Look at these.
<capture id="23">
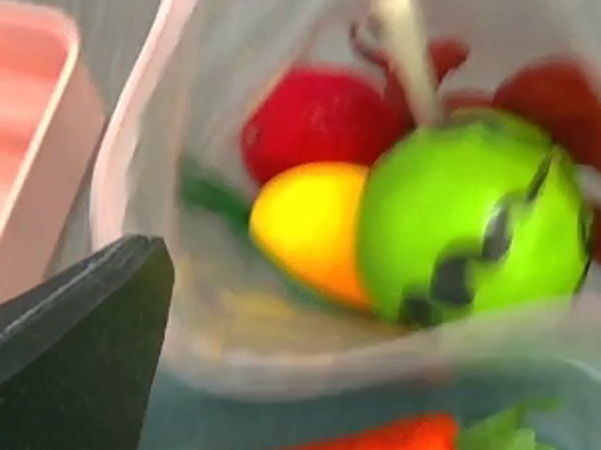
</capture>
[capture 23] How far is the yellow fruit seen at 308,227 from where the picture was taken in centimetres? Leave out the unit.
30.9
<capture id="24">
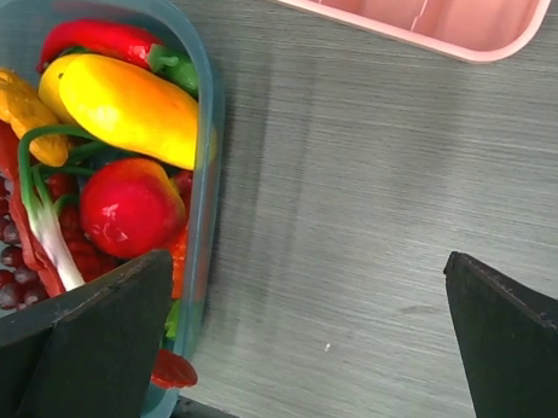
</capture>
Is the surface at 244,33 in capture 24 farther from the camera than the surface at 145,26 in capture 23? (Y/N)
N
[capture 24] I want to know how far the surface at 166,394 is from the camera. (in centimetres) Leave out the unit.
38.1
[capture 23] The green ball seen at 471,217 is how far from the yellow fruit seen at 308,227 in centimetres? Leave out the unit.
9.3
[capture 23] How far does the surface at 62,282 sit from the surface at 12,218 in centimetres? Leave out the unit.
33.5
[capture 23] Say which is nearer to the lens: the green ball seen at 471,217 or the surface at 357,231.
green ball seen at 471,217
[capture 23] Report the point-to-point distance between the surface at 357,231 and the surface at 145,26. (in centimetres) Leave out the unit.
34.8
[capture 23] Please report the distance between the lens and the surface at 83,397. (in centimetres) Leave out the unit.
11.7
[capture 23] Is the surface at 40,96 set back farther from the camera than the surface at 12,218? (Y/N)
Y
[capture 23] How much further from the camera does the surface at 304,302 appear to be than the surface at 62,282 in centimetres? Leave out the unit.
19.1
